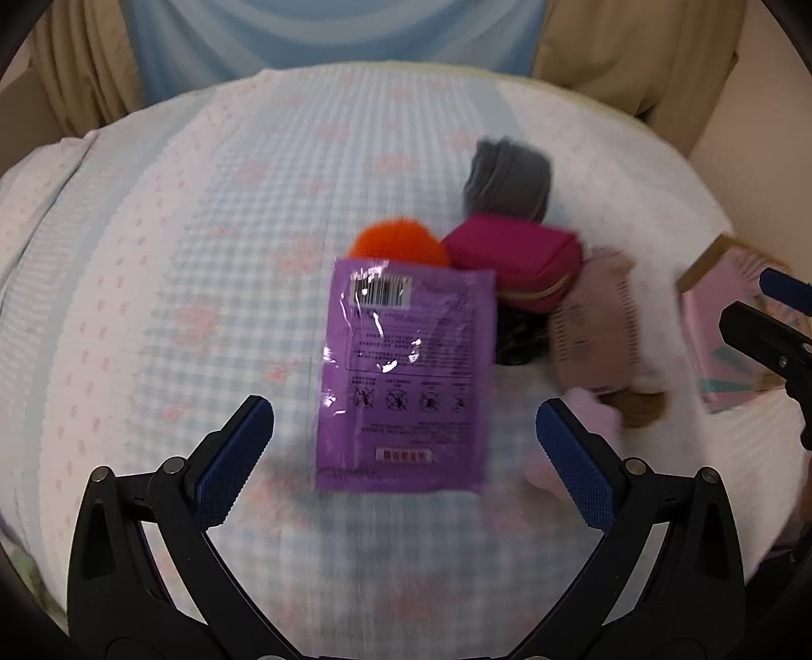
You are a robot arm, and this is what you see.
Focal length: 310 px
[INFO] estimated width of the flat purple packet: 9.7 cm
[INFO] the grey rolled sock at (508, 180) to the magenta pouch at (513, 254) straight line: 7.4 cm
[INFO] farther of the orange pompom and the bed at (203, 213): the bed
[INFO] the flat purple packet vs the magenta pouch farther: the magenta pouch
